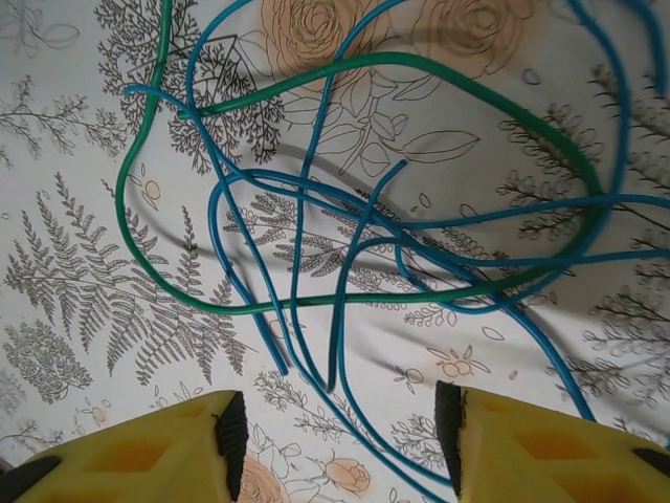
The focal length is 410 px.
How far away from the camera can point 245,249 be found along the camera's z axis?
149 millimetres

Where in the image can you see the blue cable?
(340, 284)

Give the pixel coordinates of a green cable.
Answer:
(366,299)

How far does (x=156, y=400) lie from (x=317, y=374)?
98 millimetres

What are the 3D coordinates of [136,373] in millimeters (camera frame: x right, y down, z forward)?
(-98, 60, 198)

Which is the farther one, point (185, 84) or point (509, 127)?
point (185, 84)

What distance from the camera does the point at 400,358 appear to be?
13.6cm

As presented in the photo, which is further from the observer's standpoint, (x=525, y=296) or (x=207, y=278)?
(x=207, y=278)

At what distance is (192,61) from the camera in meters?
0.133

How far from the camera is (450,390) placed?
86 mm

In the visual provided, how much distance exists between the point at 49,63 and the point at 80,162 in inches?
1.55

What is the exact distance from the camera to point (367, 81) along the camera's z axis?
0.115 meters

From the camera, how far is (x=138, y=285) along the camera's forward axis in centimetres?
17.9

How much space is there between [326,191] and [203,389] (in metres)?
0.112

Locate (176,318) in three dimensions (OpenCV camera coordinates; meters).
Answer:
(-0.069, 0.029, 0.175)

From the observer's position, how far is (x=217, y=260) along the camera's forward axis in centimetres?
15.6

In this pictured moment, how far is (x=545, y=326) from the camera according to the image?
0.376 ft

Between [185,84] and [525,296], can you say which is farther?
[185,84]

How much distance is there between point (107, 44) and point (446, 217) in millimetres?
136
